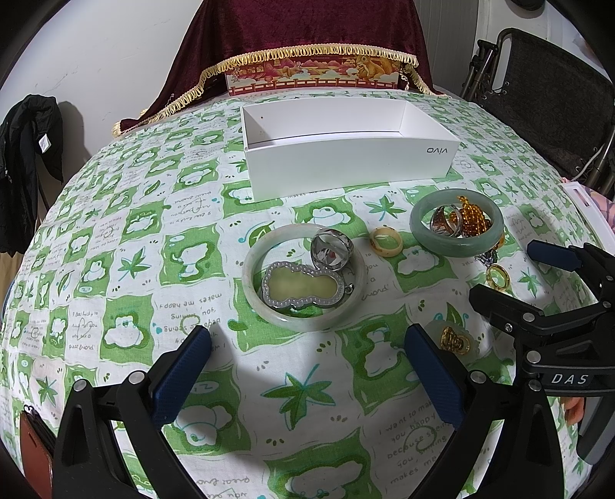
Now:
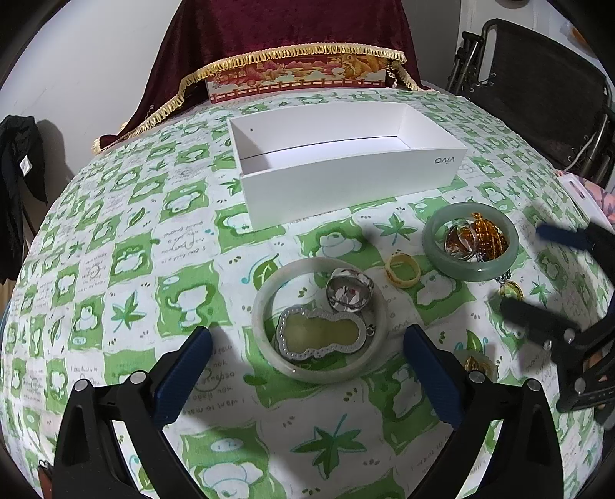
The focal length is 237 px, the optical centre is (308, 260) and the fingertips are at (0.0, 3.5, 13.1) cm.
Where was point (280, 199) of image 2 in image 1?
[279, 173]
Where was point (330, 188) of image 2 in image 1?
[326, 167]
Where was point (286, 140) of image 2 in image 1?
[293, 129]
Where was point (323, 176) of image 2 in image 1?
[319, 155]
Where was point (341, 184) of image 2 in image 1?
[335, 164]
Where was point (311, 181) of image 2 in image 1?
[308, 159]
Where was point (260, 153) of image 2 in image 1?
[268, 139]
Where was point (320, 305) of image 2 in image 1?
[305, 263]
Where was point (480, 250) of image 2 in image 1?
[465, 232]
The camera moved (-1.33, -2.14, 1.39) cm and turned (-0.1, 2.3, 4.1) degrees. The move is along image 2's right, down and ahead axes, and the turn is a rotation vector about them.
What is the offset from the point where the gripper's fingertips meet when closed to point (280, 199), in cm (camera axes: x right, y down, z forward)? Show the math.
Match in image 1: (279, 173)
Lens distortion: too large to triangulate
Estimated depth: about 14.1 cm
Right of the camera: about -1.7 cm
Down from the camera: about -3.8 cm
Offset = (right, down, depth) - fingertips = (-1.7, -3.8, 14.1) - (0.0, 3.5, 13.1) = (-1.7, -7.3, 1.0) cm
Would the fingertips close on that exact spot? no
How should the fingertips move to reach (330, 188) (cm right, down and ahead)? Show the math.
Match in image 1: (326, 167)
Lens distortion: too large to triangulate
Estimated depth: about 14.8 cm
Right of the camera: about 1.5 cm
Down from the camera: about -4.7 cm
Offset = (right, down, depth) - fingertips = (1.5, -4.7, 14.8) - (0.0, 3.5, 13.1) = (1.5, -8.2, 1.7) cm
Would the fingertips close on that exact spot? no
